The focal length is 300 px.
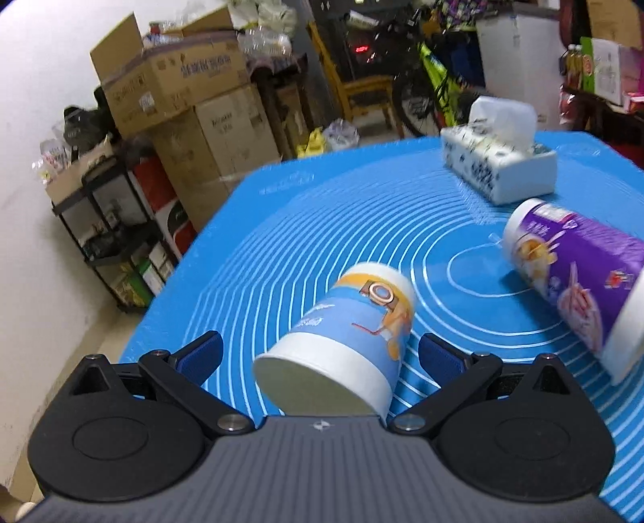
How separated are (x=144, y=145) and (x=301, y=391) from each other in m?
1.108

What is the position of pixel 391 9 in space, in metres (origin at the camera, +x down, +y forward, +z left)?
(-2.408, 2.036, -0.644)

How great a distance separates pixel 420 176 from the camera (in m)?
0.352

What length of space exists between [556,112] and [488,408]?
1.516 m

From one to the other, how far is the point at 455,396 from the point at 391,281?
0.096 m

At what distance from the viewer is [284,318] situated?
0.745ft

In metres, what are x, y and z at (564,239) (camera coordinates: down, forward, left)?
(-0.013, 0.130, -0.138)

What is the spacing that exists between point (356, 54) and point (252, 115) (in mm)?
2078

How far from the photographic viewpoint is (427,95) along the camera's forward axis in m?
1.206

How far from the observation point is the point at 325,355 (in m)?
0.113

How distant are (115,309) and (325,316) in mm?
1299

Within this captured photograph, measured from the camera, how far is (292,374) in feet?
0.382

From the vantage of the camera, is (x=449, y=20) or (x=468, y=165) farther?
(x=449, y=20)

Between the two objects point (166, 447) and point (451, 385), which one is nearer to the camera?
point (166, 447)

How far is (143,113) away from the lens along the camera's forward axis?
677 mm

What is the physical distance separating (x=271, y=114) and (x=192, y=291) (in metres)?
1.072

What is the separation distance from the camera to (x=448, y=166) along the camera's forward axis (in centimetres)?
35.0

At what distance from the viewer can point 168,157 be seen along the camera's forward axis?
0.867 metres

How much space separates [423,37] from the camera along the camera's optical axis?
39.87 inches

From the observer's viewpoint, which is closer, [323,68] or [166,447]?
[166,447]

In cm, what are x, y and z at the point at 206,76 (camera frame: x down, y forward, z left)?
(-58.4, 76.0, 36.6)

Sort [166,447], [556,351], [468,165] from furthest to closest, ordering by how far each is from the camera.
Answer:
[468,165]
[556,351]
[166,447]

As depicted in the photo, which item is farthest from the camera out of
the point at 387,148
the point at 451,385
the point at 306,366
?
the point at 387,148
